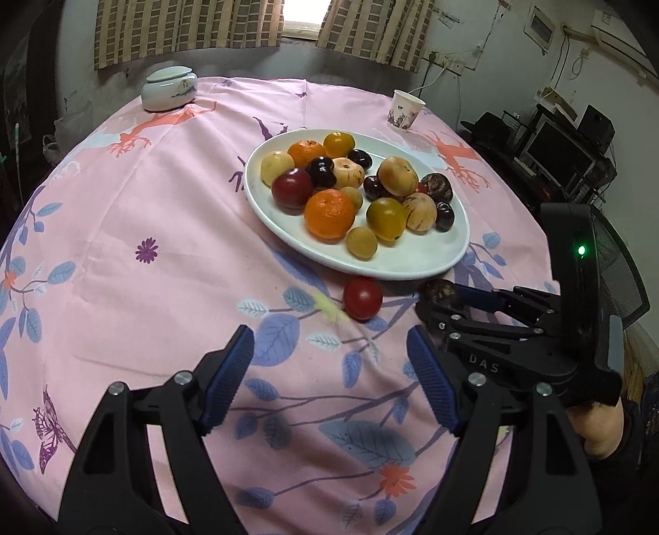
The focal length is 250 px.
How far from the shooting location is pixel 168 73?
343 mm

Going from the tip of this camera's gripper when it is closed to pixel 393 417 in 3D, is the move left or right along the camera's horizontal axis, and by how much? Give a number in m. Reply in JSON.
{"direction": "right", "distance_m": 0.044}

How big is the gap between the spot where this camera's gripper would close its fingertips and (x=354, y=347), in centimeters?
5.5

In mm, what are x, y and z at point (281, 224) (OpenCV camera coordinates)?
(-43, -33, 223)

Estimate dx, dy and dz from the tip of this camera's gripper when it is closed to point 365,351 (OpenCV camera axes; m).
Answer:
(0.026, 0.030, 0.042)

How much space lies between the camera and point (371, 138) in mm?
342

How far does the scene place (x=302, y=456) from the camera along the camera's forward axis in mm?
120

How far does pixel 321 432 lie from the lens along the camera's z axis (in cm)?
13.2

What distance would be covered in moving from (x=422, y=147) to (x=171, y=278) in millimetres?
475

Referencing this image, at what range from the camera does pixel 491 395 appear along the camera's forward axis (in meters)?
0.061

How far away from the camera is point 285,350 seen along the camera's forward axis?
0.539 feet

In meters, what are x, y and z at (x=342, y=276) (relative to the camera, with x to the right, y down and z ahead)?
(0.011, 0.013, 0.213)

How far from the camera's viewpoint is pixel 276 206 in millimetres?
241

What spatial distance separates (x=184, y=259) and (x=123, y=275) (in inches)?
2.41

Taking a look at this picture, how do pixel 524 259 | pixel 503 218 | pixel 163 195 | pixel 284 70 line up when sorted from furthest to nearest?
pixel 284 70 → pixel 503 218 → pixel 524 259 → pixel 163 195

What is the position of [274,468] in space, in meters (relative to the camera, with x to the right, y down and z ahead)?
(-0.033, 0.124, 0.111)

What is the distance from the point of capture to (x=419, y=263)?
0.235 metres

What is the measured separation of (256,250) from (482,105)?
1.565 metres

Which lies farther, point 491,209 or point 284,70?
point 284,70

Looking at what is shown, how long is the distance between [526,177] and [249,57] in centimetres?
133.8

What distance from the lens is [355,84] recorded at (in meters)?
0.992

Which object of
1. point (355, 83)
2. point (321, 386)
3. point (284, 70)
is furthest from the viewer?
point (355, 83)

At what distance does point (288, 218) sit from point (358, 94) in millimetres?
578

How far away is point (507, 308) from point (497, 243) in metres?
0.146

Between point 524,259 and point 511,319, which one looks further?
point 524,259

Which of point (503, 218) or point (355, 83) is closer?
point (503, 218)

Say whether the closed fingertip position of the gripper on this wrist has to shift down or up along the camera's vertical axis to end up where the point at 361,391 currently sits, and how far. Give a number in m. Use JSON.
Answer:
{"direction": "down", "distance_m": 0.054}
